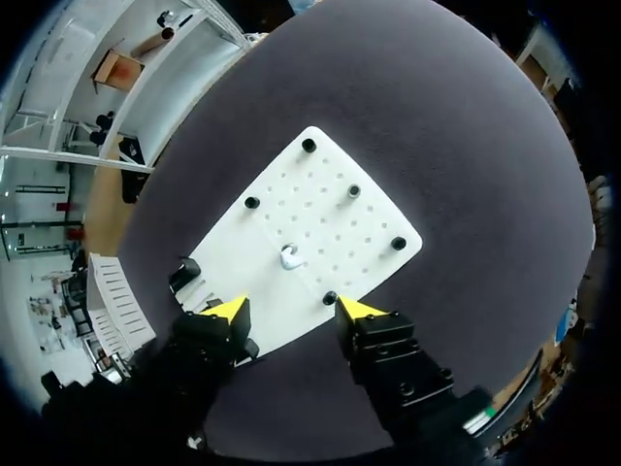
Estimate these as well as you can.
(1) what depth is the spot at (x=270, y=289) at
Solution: 20.8 centimeters
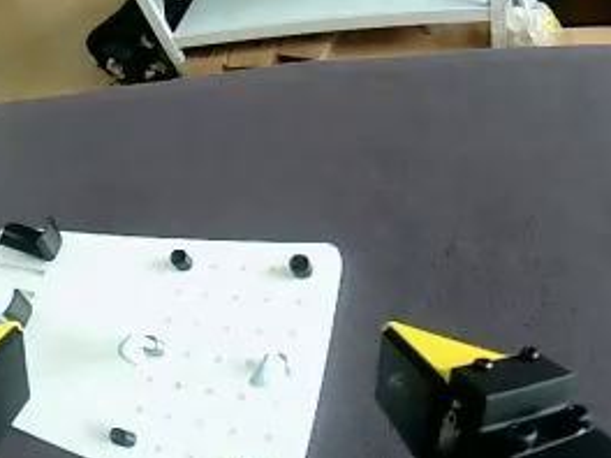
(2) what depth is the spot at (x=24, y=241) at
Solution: 33.4 centimeters
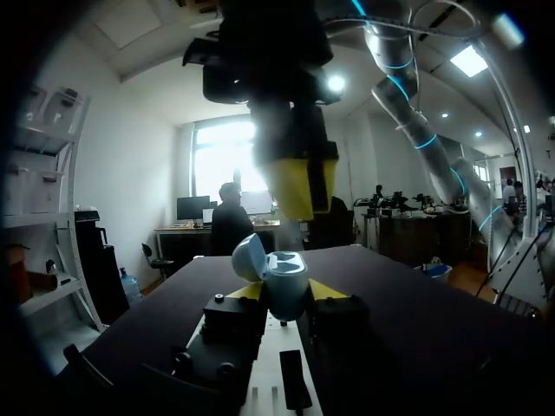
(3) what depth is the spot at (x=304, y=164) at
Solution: 9.3 centimeters
